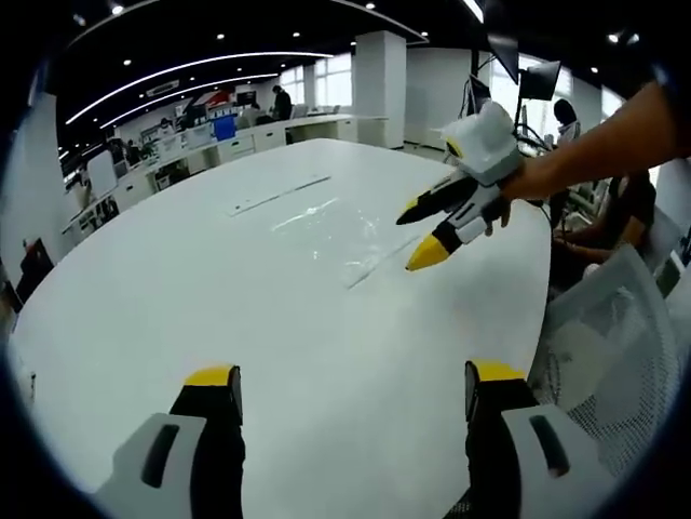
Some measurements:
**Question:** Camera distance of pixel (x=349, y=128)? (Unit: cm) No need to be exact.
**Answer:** 288 centimetres or so.

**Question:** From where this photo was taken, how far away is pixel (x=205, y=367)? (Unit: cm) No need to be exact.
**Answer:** Maybe 19 centimetres.

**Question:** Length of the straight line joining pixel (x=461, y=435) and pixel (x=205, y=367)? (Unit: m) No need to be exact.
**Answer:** Best guess: 0.26 metres.

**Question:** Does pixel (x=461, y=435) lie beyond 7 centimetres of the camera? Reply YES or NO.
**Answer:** YES

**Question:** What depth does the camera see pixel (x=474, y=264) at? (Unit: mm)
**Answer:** 320 millimetres or so.

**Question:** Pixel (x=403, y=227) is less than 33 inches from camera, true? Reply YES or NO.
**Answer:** YES

